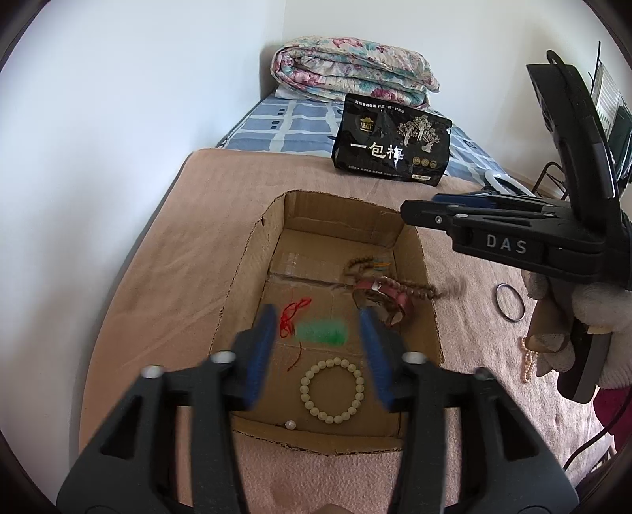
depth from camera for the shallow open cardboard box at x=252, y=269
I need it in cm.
approximately 23.4 cm
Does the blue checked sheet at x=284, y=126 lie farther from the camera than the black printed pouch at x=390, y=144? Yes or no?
yes
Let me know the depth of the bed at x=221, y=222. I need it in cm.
approximately 32.9 cm
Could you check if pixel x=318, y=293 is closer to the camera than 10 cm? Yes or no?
no
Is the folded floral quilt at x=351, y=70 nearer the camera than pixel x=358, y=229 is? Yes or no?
no
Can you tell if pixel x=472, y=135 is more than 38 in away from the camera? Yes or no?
yes
